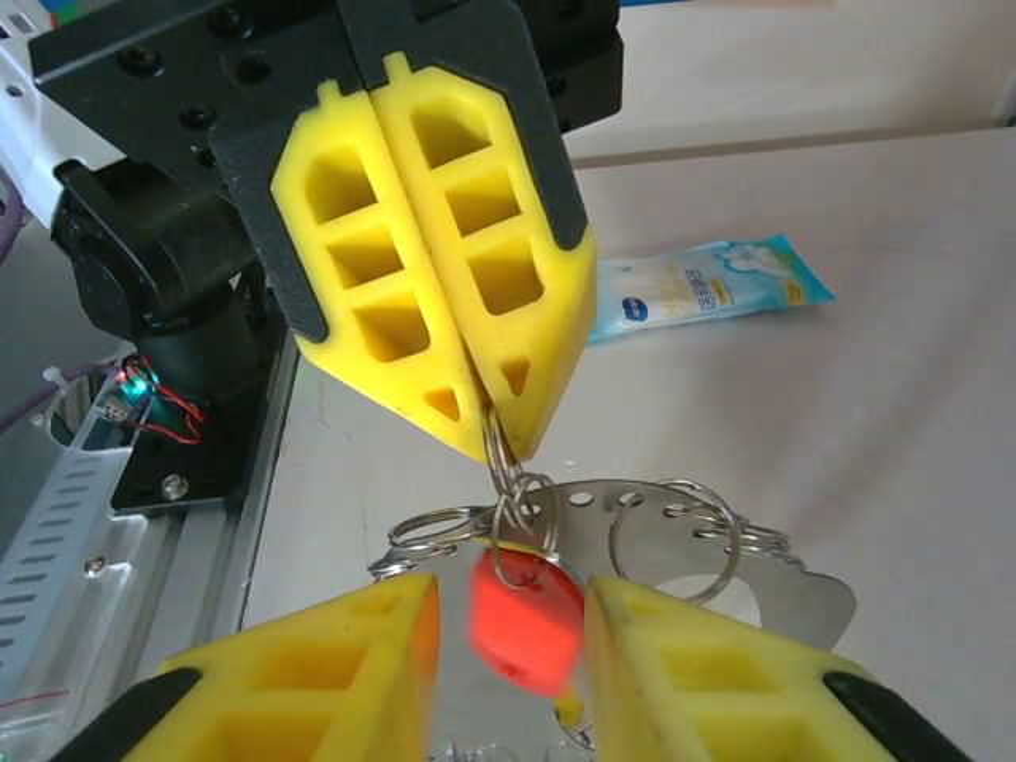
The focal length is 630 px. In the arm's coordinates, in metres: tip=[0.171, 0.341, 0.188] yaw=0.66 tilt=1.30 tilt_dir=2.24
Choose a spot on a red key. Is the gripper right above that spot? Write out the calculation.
Red key: at (524, 631)
Spot straight below the gripper: (518, 663)
Offset right in the picture: about 0.001 m
Offset up in the picture: about 0.005 m
Picture right, in the arm's axes = (cos(yaw), sin(yaw)) = (cos(0.66), sin(0.66)) = (0.790, 0.613)
Picture up, in the arm's axes = (-sin(yaw), cos(yaw)) = (-0.613, 0.790)
Move = offset right * picture right + offset up * picture up = 0.001 * (0.790, 0.613) + 0.005 * (-0.613, 0.790) = (-0.002, 0.005) m
Goal = tip + move = (0.171, 0.341) + (-0.002, 0.005) = (0.169, 0.346) m
Length of the move = sqrt((-0.002)^2 + 0.005^2) = 0.005 m
Lined up (within 0.02 m)? 0.005 < 0.02, so yes
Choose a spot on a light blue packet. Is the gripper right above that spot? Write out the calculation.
Light blue packet: at (724, 278)
Spot straight below the gripper: (518, 663)
Offset right in the picture: about 0.139 m
Offset up in the picture: about 0.316 m
Picture right, in the arm's axes = (cos(yaw), sin(yaw)) = (cos(0.66), sin(0.66)) = (0.790, 0.613)
Picture up, in the arm's axes = (-sin(yaw), cos(yaw)) = (-0.613, 0.790)
Move = offset right * picture right + offset up * picture up = 0.139 * (0.790, 0.613) + 0.316 * (-0.613, 0.790) = (-0.084, 0.335) m
Goal = tip + move = (0.171, 0.341) + (-0.084, 0.335) = (0.087, 0.676) m
Length of the move = sqrt((-0.084)^2 + 0.335^2) = 0.345 m
Lined up (within 0.02 m)? 0.345 >= 0.02, so no
